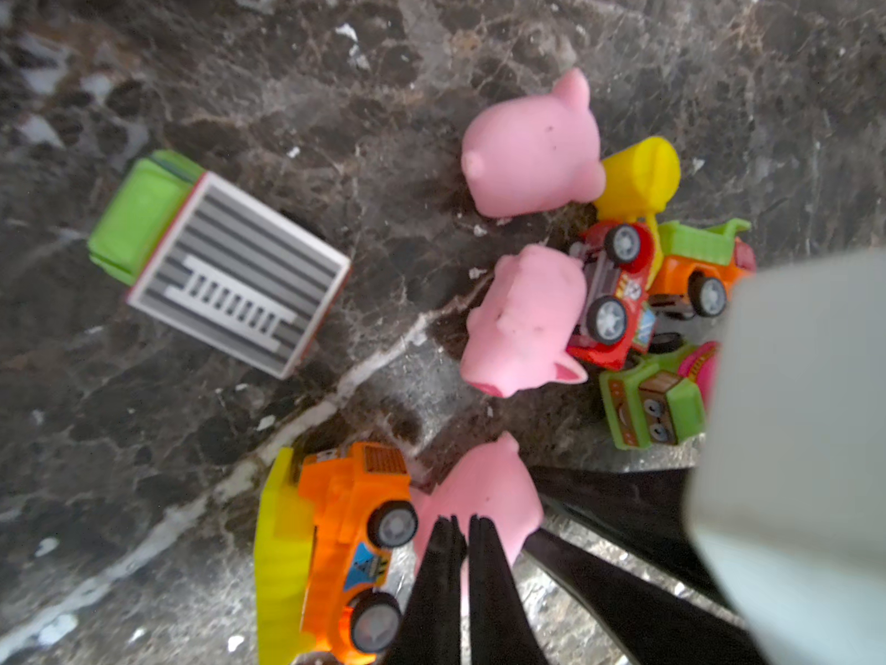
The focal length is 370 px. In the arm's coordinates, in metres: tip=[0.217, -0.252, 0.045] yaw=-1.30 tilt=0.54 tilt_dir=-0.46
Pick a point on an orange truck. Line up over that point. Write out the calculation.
Orange truck: pixel (346, 535)
Going straight down, the gripper lands at: (441, 493)
Gap right in the picture ≈ -0.028 m
Gap up in the picture ≈ 0.003 m
Picture right, in the arm's axes = (cos(yaw), sin(yaw)) = (cos(-1.30), sin(-1.30)) = (0.267, -0.964)
Picture up, in the arm's axes = (-sin(yaw), cos(yaw)) = (0.964, 0.267)
Move = gap right * picture right + gap up * picture up = -0.028 * (0.267, -0.964) + 0.003 * (0.964, 0.267) = (-0.005, 0.028) m
New position = tip + move = (0.217, -0.252) + (-0.005, 0.028) = (0.212, -0.224) m
Distance to move = sqrt((-0.005)^2 + 0.028^2) = 0.028 m
Lined up to begin with (within 0.02 m)? 0.028 >= 0.02, so no
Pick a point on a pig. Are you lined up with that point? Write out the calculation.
Pig: pixel (483, 490)
Going straight down, the gripper lands at: (441, 493)
Gap right in the picture ≈ 0.012 m
Gap up in the picture ≈ 0.001 m
Picture right, in the arm's axes = (cos(yaw), sin(yaw)) = (cos(-1.30), sin(-1.30)) = (0.267, -0.964)
Picture up, in the arm's axes = (-sin(yaw), cos(yaw)) = (0.964, 0.267)
Move = gap right * picture right + gap up * picture up = 0.012 * (0.267, -0.964) + 0.001 * (0.964, 0.267) = (0.004, -0.011) m
New position = tip + move = (0.217, -0.252) + (0.004, -0.011) = (0.221, -0.263) m
Distance to move = sqrt(0.004^2 + (-0.011)^2) = 0.012 m
Lined up (within 0.02 m)? 0.012 < 0.02, so yes
